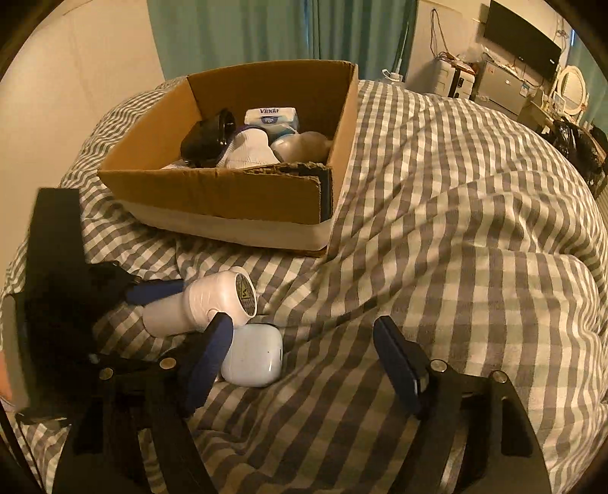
Does the photo show a white tissue pack? Answer: Yep.
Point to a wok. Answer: No wok visible.
